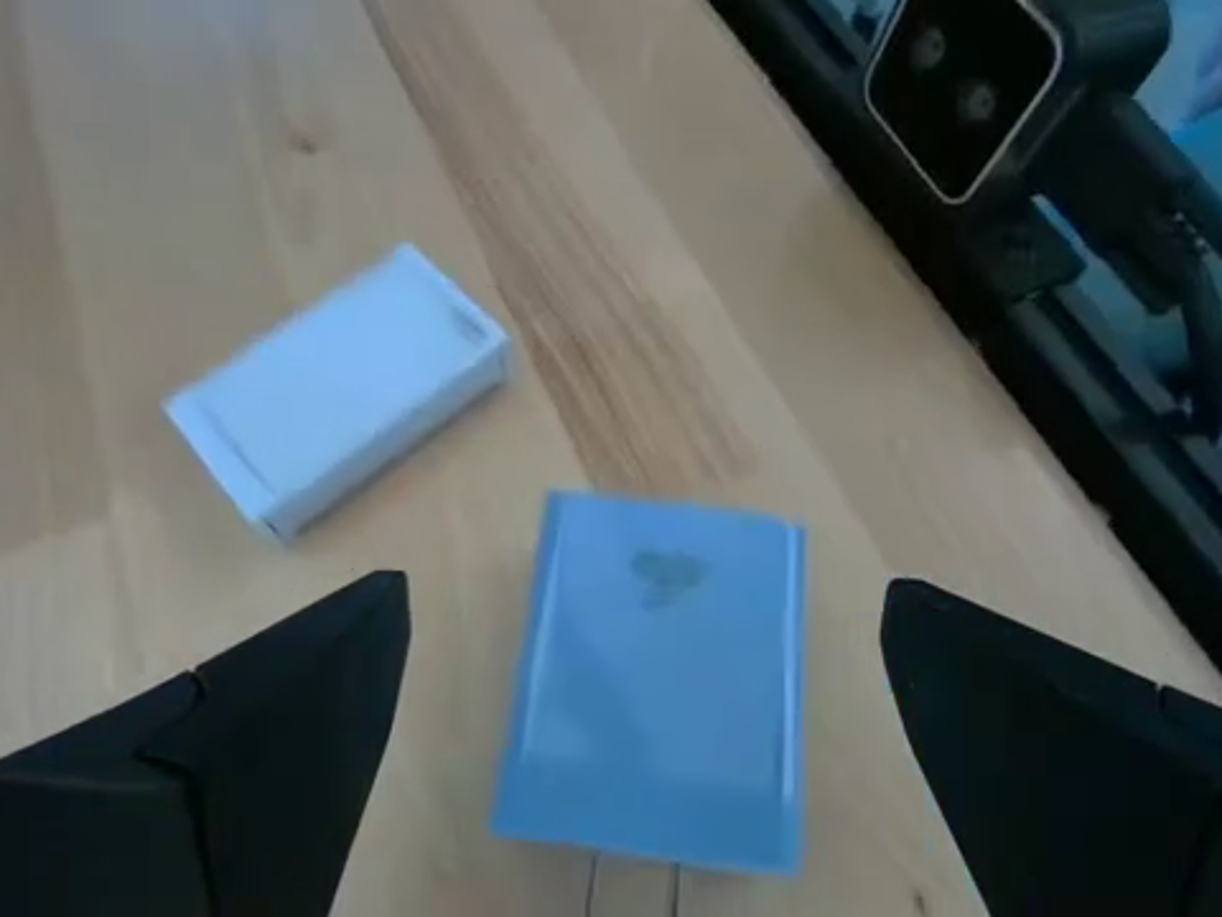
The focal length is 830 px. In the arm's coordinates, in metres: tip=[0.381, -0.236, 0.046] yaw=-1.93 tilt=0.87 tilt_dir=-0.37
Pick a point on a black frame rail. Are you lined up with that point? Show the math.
Black frame rail: at (1067, 383)
Spot straight below the gripper: (630, 656)
Error right in the image: about 0.099 m
Error up in the image: about 0.066 m
Image right, in the arm's axes = (cos(yaw), sin(yaw)) = (cos(-1.93), sin(-1.93)) = (-0.352, -0.936)
Image up, in the arm's axes = (-sin(yaw), cos(yaw)) = (0.936, -0.352)
Move = error right * image right + error up * image up = 0.099 * (-0.352, -0.936) + 0.066 * (0.936, -0.352) = (0.027, -0.116) m
New position = tip + move = (0.381, -0.236) + (0.027, -0.116) = (0.408, -0.352) m
Distance to move = sqrt(0.027^2 + (-0.116)^2) = 0.119 m
Lined up (within 0.02 m)? 0.119 >= 0.02, so no
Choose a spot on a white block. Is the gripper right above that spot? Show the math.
White block: at (337, 385)
Spot straight below the gripper: (630, 656)
Error right in the image: about -0.055 m
Error up in the image: about 0.057 m
Image right, in the arm's axes = (cos(yaw), sin(yaw)) = (cos(-1.93), sin(-1.93)) = (-0.352, -0.936)
Image up, in the arm's axes = (-sin(yaw), cos(yaw)) = (0.936, -0.352)
Move = error right * image right + error up * image up = -0.055 * (-0.352, -0.936) + 0.057 * (0.936, -0.352) = (0.073, 0.031) m
New position = tip + move = (0.381, -0.236) + (0.073, 0.031) = (0.454, -0.205) m
Distance to move = sqrt(0.073^2 + 0.031^2) = 0.079 m
Lined up (within 0.02 m)? 0.079 >= 0.02, so no
